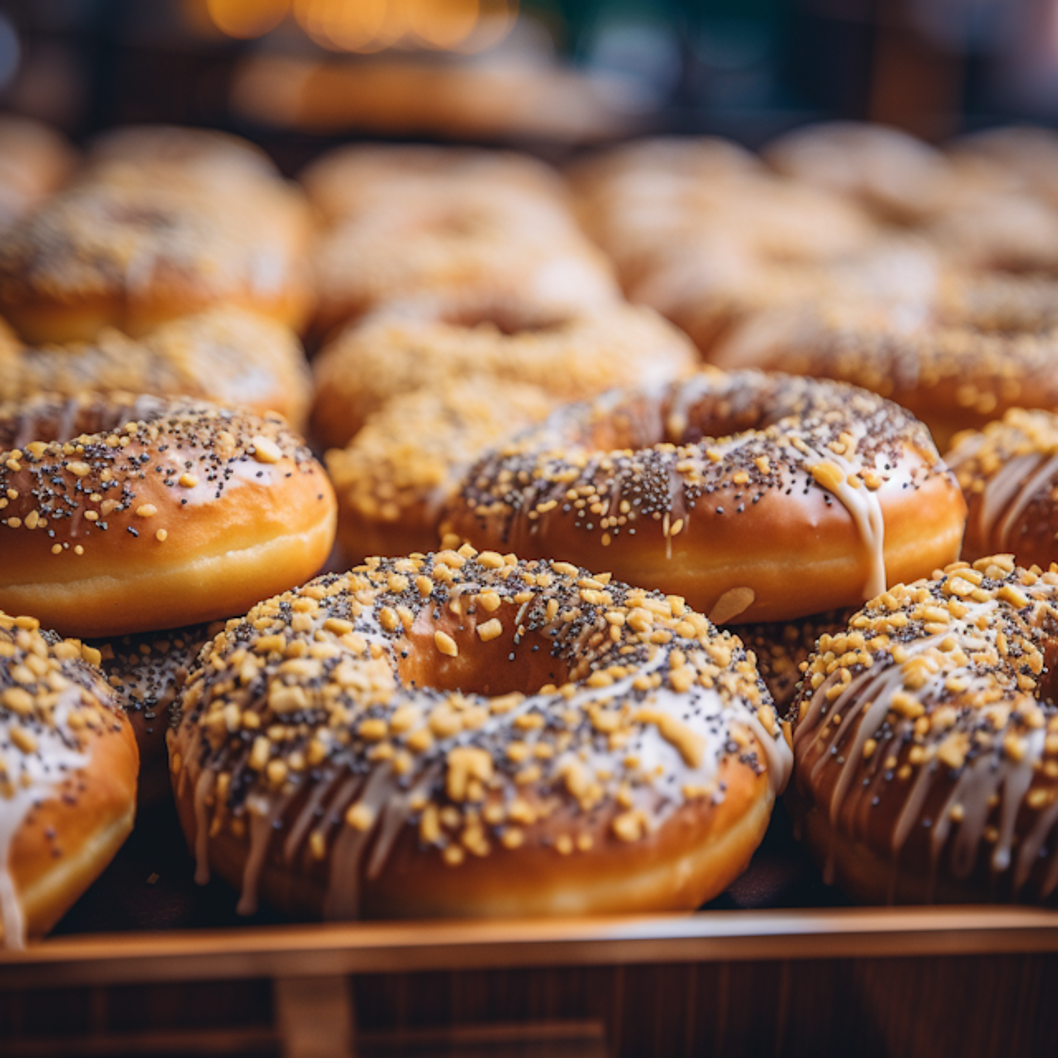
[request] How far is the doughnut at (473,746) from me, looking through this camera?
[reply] 0.230m
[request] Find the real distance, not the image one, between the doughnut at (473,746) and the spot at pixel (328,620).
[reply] 0.040m
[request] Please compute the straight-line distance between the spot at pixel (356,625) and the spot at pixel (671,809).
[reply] 0.064m
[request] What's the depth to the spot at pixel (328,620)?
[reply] 0.255m
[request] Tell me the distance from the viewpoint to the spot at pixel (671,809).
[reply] 0.228m
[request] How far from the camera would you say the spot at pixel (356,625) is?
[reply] 0.257m
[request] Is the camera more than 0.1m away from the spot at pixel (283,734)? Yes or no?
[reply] yes
